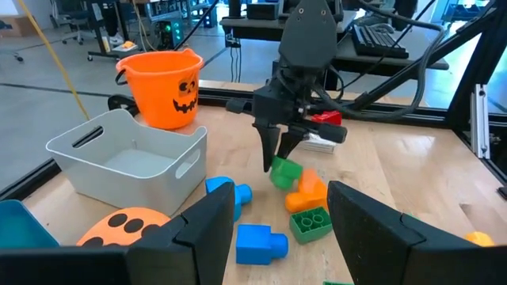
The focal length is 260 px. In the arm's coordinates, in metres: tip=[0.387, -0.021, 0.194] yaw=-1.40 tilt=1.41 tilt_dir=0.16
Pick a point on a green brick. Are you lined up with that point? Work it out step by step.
Green brick: pixel (310, 225)
Spot straight below the gripper: below the picture
Error right in the picture ≈ 0.064 m
Error up in the picture ≈ 0.140 m
Picture right, in the arm's axes = (cos(yaw), sin(yaw)) = (cos(-1.40), sin(-1.40)) = (0.170, -0.985)
Picture up, in the arm's axes = (-sin(yaw), cos(yaw)) = (0.985, 0.170)
Move = error right × picture right + error up × picture up = 0.064 × (0.170, -0.985) + 0.140 × (0.985, 0.170) = (0.149, -0.039) m
Goal = tip + move = (0.387, -0.021) + (0.149, -0.039) = (0.536, -0.060) m
Distance to move = √(0.149² + (-0.039)²) = 0.154 m
Lined up (within 0.02 m)? 0.154 ≥ 0.02, so no
